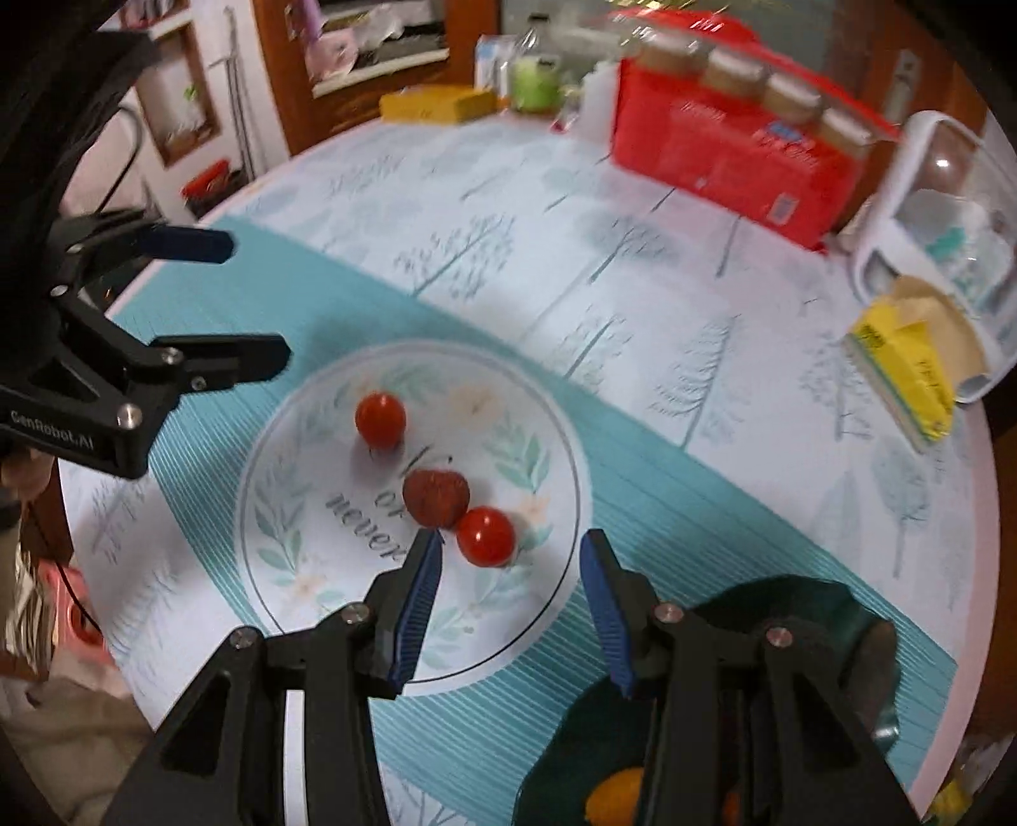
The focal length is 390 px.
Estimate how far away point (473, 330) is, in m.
0.246
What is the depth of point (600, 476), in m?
0.200
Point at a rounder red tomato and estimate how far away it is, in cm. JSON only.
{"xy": [485, 534], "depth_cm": 16.5}
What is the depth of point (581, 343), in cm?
24.1
